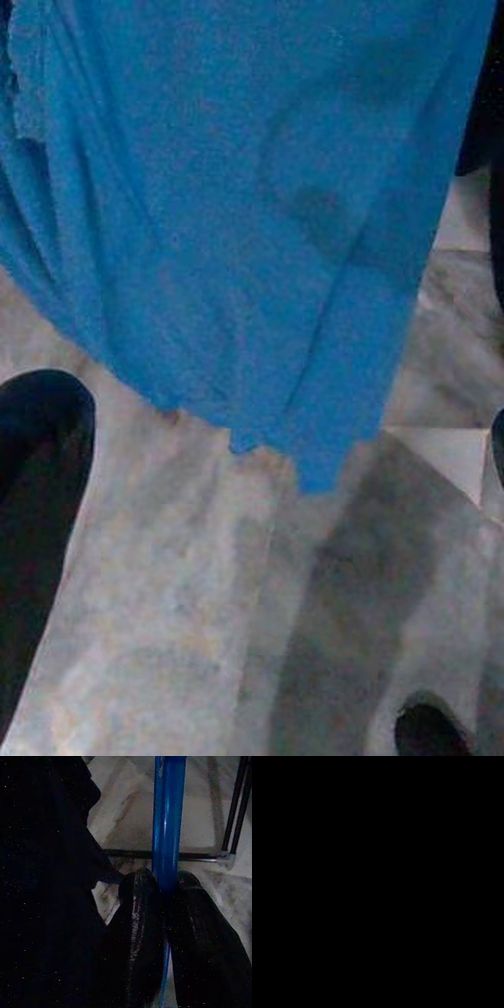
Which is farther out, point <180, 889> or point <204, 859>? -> point <204, 859>
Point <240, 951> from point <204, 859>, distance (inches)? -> 30.3
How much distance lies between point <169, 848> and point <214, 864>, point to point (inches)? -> 31.0
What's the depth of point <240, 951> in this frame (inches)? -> 2.4
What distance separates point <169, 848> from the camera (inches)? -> 3.0
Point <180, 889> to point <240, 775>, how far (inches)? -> 25.8
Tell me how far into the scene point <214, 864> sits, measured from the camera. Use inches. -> 31.9
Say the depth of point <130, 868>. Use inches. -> 33.3
